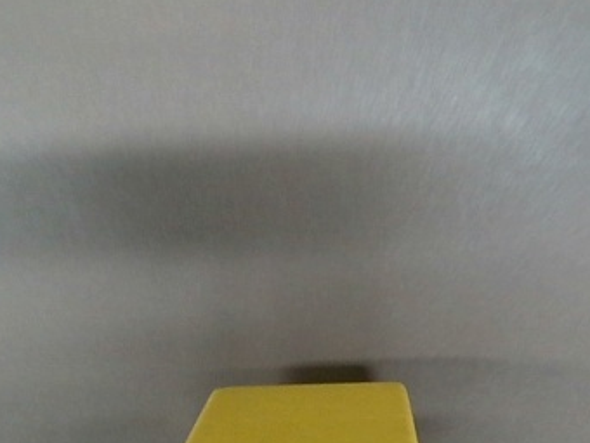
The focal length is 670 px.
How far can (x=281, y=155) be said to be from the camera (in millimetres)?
187

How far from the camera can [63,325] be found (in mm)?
197

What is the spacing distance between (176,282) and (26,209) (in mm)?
46

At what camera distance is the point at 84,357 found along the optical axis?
197 mm

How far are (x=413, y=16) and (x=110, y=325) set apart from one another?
12.0cm

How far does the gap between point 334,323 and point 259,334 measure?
2.1 centimetres

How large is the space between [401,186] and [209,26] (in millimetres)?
67

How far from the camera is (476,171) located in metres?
0.182

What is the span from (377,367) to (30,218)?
10.7 cm

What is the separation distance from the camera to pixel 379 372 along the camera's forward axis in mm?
189

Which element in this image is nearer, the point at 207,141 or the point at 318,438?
the point at 318,438

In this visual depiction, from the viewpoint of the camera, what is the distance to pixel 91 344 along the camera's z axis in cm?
19.6

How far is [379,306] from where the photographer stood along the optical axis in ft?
0.615

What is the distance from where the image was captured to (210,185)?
18.9 centimetres

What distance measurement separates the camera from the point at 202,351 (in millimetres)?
193

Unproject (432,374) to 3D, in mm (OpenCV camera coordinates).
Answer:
(39, 44, 188)

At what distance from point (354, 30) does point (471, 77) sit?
0.034 metres

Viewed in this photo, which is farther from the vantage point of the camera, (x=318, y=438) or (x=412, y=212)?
(x=412, y=212)

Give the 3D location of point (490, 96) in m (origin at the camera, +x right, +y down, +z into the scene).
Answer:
(0.053, -0.034, 0.180)

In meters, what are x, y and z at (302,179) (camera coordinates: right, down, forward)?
(0.002, -0.011, 0.187)
